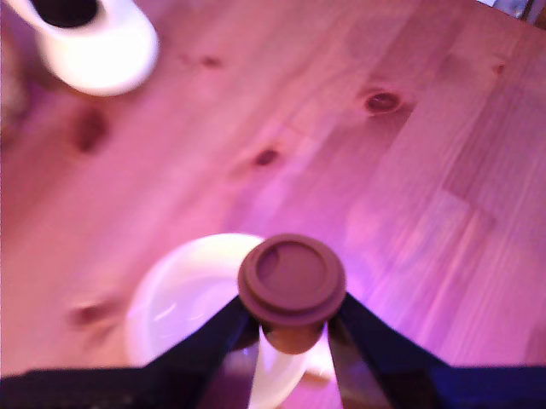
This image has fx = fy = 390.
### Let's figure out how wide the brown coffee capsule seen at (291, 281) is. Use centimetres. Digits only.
2.7

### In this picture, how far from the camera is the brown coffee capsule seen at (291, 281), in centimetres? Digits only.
9.5

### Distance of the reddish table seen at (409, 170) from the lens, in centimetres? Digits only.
29.1

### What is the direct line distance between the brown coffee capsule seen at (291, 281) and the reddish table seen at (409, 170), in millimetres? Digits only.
224

